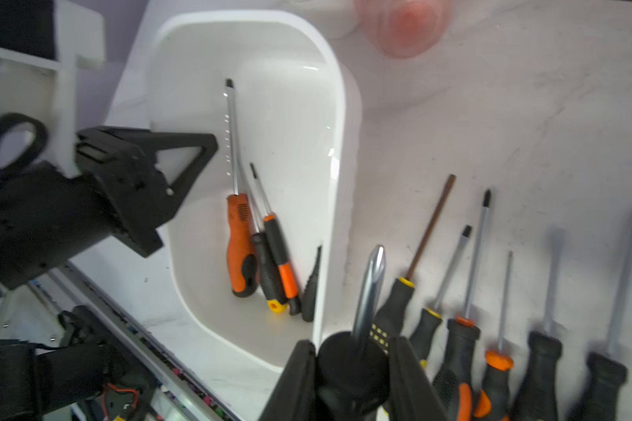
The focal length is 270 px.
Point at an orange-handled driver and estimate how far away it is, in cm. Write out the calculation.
Pixel: (273, 232)
Edges: (252, 163), (298, 313)
Size in the image = sqrt((298 - 252)^2 + (313 - 163)^2) = 157 px
Actual size: about 14.5 cm
Distance from the camera = focal length * actual size / size in the image = 270 * 14.5 / 157 = 24.9 cm
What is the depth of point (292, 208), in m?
0.261
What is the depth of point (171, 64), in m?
0.208
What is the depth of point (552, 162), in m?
0.219
